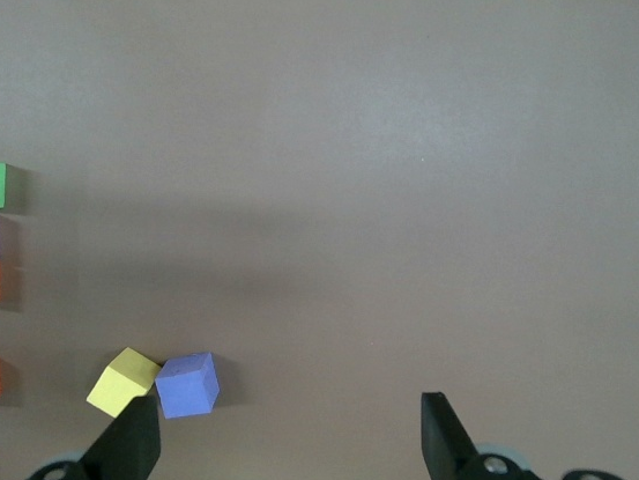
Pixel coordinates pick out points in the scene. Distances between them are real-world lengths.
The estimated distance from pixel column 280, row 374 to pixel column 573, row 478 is 0.56 metres.
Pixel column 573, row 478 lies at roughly 0.10 metres from the camera.
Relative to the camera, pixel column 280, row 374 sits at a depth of 0.63 metres.
